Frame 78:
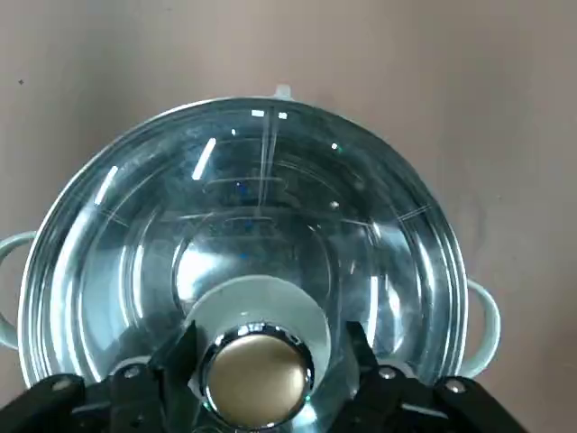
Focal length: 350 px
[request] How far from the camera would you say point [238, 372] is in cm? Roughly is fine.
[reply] 12 centimetres
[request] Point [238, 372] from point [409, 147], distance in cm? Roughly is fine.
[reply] 28 centimetres
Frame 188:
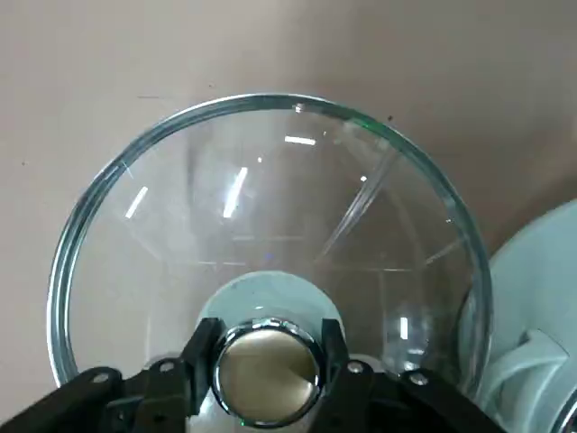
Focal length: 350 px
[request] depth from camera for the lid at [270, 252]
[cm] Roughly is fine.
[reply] 27 centimetres
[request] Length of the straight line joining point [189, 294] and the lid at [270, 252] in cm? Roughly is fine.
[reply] 8 centimetres
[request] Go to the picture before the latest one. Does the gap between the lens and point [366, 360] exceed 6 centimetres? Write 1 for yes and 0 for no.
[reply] 1
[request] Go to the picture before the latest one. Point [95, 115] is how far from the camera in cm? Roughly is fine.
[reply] 30 centimetres
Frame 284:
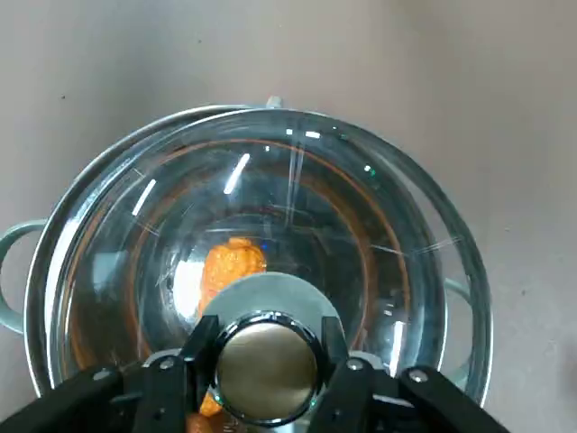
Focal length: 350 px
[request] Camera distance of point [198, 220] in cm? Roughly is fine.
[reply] 22 centimetres
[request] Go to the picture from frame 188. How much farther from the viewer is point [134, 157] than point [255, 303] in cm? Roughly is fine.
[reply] 5 centimetres
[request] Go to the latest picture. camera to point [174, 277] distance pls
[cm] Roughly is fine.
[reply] 22 centimetres
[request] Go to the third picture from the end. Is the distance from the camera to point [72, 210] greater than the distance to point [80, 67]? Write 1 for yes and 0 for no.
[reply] 0
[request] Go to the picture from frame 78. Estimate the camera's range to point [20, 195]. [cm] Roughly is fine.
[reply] 30 centimetres
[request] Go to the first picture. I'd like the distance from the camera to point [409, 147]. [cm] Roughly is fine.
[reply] 34 centimetres
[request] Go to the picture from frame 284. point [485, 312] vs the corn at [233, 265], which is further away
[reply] the corn at [233, 265]
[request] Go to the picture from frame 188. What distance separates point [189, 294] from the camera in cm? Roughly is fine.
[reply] 29 centimetres
